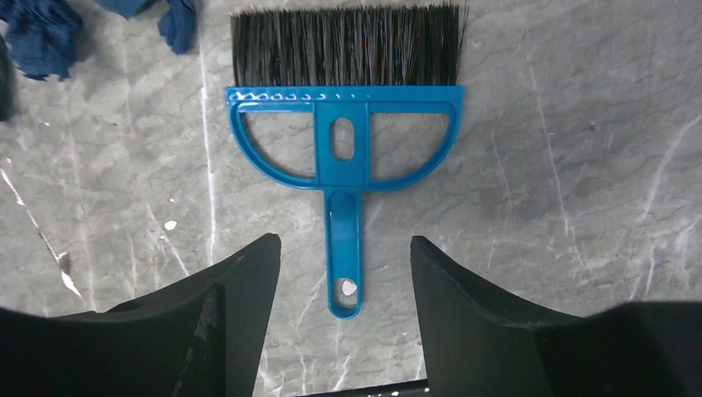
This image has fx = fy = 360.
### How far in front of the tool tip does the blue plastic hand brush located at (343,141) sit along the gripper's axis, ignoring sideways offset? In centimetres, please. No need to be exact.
5 cm

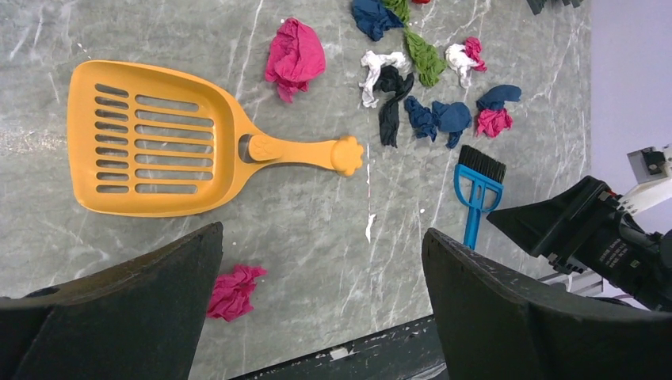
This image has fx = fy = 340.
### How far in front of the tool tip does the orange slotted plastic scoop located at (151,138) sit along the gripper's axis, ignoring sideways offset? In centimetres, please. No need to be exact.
11 cm

